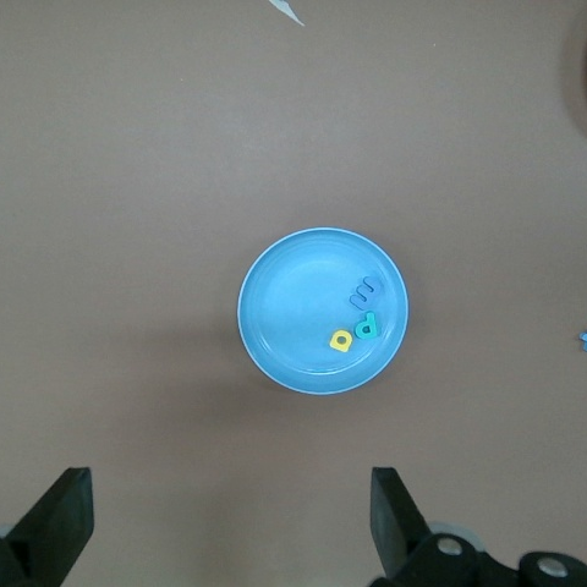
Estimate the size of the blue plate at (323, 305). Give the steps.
True span: about 19.8 cm
Opposite edges: (263, 371), (383, 250)
Span in pixels = sqrt((383 - 263)^2 + (371 - 250)^2) = 170 px
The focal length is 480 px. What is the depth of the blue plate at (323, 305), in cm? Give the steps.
Distance from the camera = focal length * true span / span in pixels = 480 * 19.8 / 170 = 55.9 cm
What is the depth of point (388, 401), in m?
0.59
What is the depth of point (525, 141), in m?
0.54
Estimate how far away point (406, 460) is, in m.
0.60
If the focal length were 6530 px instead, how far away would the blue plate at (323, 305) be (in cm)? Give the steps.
Distance from the camera = focal length * true span / span in pixels = 6530 * 19.8 / 170 = 760.6 cm
